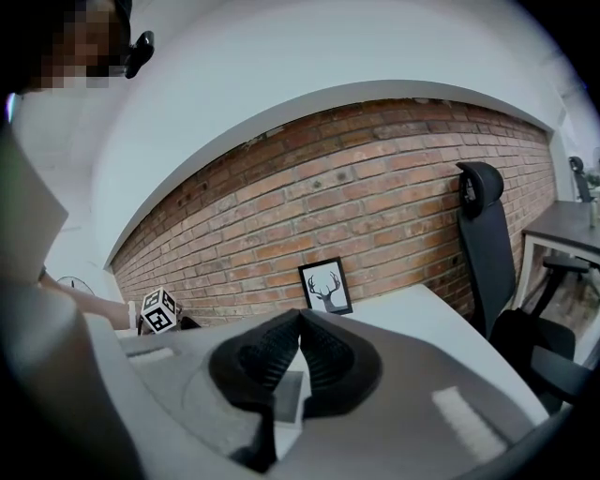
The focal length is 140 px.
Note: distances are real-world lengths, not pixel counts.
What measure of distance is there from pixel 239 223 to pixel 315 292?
387mm

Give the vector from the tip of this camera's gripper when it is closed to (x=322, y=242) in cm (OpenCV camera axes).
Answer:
(7.6, -3.8, 37.6)

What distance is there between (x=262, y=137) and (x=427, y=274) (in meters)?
0.817

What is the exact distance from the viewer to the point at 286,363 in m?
0.085

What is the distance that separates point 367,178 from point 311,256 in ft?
1.074

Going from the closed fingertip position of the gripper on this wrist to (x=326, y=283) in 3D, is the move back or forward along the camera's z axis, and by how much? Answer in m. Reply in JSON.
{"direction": "forward", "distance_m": 0.366}

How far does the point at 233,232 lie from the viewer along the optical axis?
0.536 m

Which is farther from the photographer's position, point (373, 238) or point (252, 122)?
point (373, 238)

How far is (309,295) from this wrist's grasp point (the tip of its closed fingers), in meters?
0.406

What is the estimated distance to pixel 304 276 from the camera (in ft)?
1.608

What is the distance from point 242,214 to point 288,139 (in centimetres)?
32.5

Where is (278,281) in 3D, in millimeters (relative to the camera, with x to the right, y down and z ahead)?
(-90, 171, 534)

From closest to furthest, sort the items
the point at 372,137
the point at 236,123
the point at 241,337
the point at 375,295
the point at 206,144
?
the point at 241,337 < the point at 236,123 < the point at 206,144 < the point at 372,137 < the point at 375,295

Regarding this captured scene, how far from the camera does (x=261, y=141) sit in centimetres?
45.8

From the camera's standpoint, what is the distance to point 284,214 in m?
0.490

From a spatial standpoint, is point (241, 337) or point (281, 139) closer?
point (241, 337)

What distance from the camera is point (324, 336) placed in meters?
0.074

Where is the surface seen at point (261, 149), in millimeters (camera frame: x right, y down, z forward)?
(-152, -327, 464)

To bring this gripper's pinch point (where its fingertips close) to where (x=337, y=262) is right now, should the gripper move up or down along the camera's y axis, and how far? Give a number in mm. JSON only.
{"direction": "down", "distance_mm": 32}

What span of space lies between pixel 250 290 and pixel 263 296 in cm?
6.3

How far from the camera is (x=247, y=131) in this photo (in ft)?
1.227

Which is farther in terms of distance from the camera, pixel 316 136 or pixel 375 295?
pixel 375 295

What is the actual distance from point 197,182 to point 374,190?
2.384 ft

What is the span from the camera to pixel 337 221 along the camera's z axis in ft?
1.521

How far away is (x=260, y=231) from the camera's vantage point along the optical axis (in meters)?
0.516

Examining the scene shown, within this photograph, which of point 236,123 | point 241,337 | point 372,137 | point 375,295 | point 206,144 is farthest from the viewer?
point 375,295

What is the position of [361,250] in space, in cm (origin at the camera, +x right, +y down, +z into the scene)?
(20.3, 4.4, 46.4)
